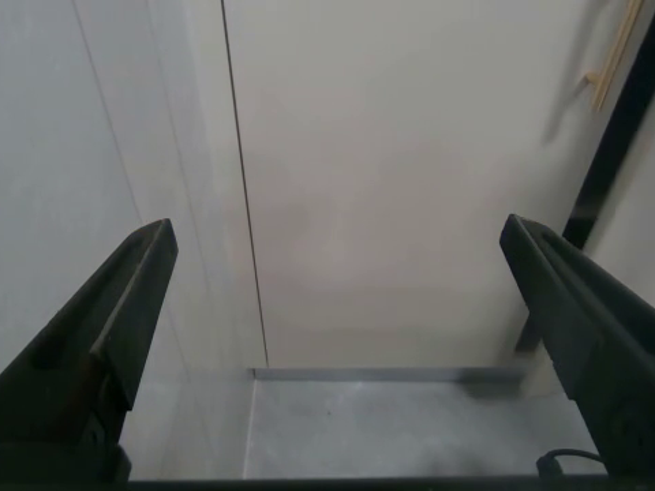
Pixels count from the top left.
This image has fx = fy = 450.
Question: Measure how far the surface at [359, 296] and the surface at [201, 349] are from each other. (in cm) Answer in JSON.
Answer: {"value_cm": 24.8}

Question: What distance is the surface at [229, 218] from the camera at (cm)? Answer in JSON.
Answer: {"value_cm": 51.4}

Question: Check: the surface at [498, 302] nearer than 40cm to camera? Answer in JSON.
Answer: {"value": false}

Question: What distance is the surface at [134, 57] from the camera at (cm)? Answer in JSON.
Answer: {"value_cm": 26.2}

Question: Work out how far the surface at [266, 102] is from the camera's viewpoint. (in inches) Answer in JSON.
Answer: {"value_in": 17.0}

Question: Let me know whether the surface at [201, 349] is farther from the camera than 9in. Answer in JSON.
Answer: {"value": true}

